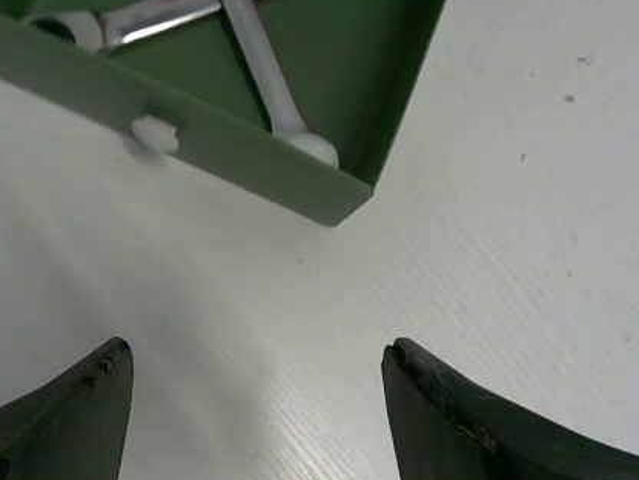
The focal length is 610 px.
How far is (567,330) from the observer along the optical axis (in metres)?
0.311

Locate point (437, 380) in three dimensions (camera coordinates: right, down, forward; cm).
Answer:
(2.1, 2.6, 11.2)

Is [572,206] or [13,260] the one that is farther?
[572,206]

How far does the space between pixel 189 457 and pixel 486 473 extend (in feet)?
0.655

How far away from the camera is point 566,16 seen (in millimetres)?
357

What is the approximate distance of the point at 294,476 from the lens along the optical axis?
26.4 centimetres

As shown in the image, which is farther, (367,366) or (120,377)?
(367,366)

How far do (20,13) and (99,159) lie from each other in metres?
0.079

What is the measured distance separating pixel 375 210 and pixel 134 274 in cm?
12.0

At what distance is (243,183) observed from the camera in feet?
0.922

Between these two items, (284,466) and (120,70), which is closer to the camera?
(120,70)

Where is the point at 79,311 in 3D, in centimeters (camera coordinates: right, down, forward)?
(-10.7, 3.2, 25.9)

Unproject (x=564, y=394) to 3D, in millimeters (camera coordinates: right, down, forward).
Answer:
(119, 75, 303)

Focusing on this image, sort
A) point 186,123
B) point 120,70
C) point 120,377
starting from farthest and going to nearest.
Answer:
point 186,123
point 120,70
point 120,377

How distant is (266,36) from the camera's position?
11.63 inches

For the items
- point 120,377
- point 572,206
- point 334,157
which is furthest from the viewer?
point 572,206

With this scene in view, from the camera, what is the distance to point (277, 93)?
291 millimetres

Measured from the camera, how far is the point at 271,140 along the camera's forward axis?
226 mm

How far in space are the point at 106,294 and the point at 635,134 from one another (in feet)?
0.963

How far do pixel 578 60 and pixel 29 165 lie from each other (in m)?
0.297

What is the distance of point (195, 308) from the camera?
0.271 meters

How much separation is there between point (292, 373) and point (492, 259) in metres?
0.117

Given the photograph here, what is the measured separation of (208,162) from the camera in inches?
10.71
